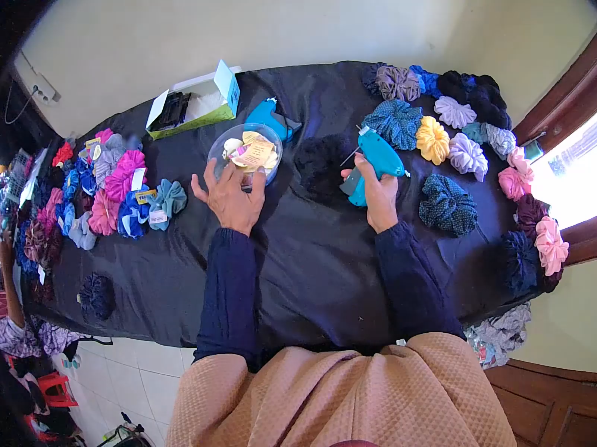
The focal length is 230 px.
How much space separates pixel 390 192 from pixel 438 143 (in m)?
0.210

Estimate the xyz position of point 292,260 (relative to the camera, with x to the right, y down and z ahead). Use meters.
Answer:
(-0.012, 0.066, 0.406)

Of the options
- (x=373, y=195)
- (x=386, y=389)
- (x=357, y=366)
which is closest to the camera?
(x=386, y=389)

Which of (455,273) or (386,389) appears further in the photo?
(455,273)

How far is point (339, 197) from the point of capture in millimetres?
418

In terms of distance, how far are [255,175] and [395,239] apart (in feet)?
0.826

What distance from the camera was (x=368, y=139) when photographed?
0.363 meters

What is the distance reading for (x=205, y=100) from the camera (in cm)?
51.7

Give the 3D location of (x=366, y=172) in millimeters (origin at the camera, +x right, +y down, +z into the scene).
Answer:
(110, -84, 357)

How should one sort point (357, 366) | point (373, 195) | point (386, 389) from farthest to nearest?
point (373, 195)
point (357, 366)
point (386, 389)

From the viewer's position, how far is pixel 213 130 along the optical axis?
0.510 m

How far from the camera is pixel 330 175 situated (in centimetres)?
42.0

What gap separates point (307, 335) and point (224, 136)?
0.409 meters

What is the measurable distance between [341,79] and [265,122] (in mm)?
256

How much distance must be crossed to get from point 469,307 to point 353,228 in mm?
309

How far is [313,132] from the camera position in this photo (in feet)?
1.540

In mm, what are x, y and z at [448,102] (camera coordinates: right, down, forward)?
(396, -337, 461)

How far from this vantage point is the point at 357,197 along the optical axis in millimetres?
396

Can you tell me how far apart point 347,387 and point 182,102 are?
2.275ft

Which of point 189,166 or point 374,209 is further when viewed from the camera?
point 189,166

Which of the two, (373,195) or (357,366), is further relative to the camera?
(373,195)

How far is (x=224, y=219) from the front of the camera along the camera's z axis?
1.229 ft

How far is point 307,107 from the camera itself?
1.635 ft
